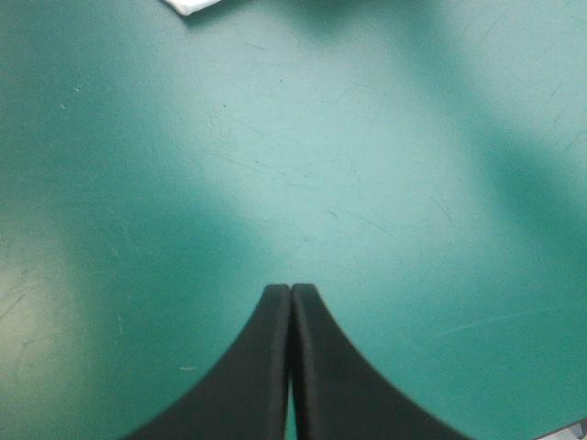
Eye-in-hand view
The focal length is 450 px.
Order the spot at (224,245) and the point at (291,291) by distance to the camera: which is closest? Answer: point at (291,291)
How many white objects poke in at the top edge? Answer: Just one
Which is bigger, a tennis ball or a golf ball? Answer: A tennis ball
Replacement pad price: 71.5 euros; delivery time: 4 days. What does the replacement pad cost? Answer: The replacement pad costs 71.5 euros.
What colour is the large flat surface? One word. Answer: Green
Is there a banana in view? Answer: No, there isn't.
